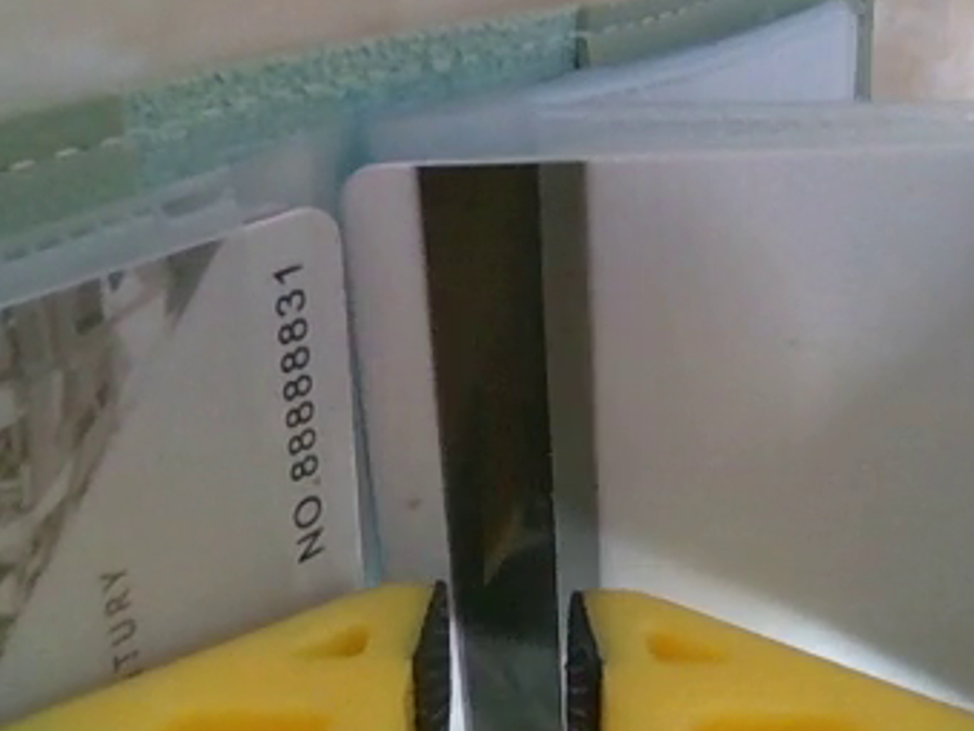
In the photo, the printed card at (32, 451) appears, relative to the frosted sleeve leaf at (806, 394), more to the left.
best vertical move in the frame to get closer to the frosted sleeve leaf at (806, 394): up
